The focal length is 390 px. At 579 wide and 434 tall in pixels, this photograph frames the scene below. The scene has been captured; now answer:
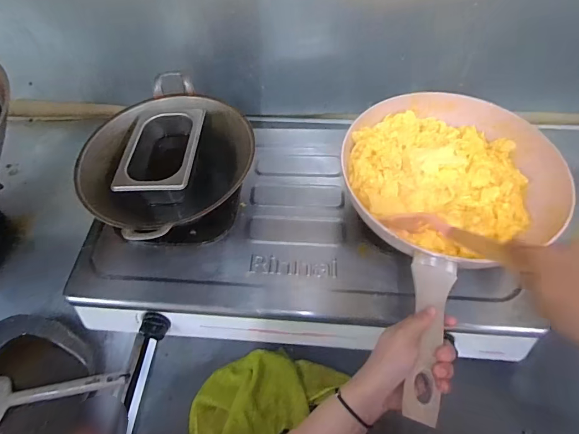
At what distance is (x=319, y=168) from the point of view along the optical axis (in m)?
0.72

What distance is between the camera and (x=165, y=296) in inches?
22.57

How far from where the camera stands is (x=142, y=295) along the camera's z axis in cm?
57.3

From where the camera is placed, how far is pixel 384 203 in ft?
1.87

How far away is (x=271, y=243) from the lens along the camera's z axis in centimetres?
61.6

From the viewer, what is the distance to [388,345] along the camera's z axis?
405 mm

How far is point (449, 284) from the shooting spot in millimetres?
466

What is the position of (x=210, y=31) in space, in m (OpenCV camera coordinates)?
(-0.172, -0.402, 0.797)

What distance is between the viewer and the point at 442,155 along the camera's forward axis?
0.58 meters

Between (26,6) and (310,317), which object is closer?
(310,317)

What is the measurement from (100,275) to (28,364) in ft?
0.60

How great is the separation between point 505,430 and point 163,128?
68.4cm

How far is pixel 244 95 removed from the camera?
0.86 meters

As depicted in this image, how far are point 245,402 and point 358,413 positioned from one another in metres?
0.23

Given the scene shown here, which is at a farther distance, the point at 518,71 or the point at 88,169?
the point at 518,71

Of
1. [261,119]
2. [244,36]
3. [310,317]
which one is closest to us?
[310,317]

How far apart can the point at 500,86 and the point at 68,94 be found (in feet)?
3.31

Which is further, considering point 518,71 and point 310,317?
point 518,71

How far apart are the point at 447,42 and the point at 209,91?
0.52 meters

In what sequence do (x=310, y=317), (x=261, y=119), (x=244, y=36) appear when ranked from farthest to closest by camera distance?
(x=261, y=119), (x=244, y=36), (x=310, y=317)

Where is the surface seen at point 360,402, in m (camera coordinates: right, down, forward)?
(0.066, 0.177, 0.388)

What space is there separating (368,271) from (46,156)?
818 millimetres

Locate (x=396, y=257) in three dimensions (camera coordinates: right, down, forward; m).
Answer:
(0.158, 0.059, 0.593)
